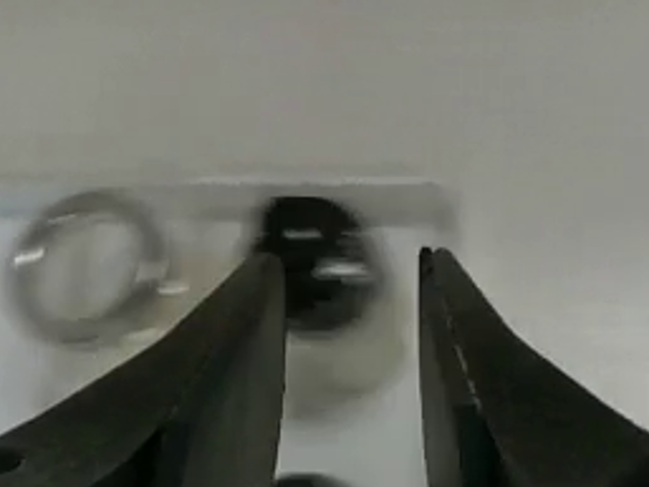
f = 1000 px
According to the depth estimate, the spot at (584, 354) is 479 millimetres from the camera.
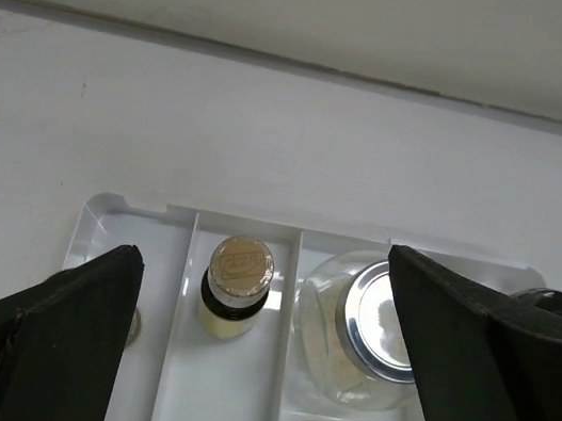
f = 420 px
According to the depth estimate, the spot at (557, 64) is 395 millimetres from the camera.
